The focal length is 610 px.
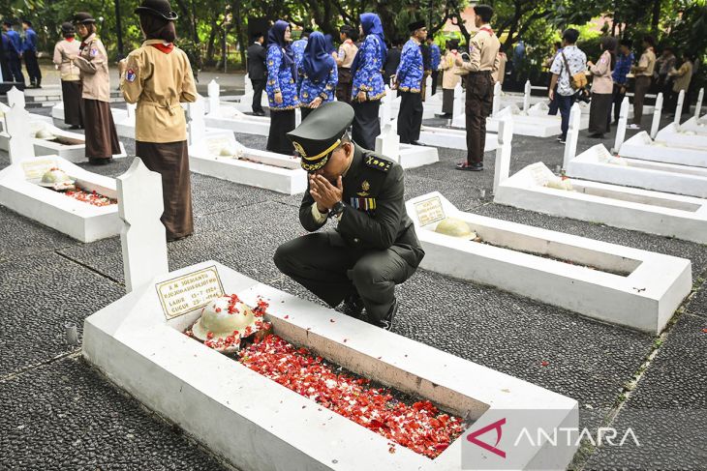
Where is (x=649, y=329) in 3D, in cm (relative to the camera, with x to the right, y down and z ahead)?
(163, 52, 335)

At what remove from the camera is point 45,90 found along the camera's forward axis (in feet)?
52.2

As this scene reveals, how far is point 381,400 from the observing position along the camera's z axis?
250 cm

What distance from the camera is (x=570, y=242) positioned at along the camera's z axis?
4270 millimetres

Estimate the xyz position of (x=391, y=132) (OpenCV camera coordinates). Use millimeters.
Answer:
(306, -821, 4879)

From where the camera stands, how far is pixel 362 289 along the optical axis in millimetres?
2910

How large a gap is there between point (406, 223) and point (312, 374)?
3.03ft

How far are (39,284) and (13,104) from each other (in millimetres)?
3591

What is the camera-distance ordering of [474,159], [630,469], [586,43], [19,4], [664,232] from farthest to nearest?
[586,43], [474,159], [664,232], [19,4], [630,469]

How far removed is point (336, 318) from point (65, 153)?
19.8ft

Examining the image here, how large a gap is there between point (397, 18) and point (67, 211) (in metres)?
13.6

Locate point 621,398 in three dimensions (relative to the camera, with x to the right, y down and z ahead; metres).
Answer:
(1.19, 0.73, 2.71)

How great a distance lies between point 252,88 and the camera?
14.4m

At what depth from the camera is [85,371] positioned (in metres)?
2.88

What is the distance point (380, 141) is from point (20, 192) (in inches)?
126

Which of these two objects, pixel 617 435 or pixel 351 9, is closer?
pixel 617 435

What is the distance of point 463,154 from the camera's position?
29.8 feet

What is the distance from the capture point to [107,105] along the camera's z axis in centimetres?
749

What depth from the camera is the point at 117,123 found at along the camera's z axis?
10500mm

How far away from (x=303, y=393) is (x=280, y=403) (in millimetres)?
323

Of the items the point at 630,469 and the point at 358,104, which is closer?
the point at 630,469

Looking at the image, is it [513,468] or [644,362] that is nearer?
[513,468]

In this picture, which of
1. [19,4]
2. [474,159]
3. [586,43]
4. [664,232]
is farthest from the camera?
[586,43]
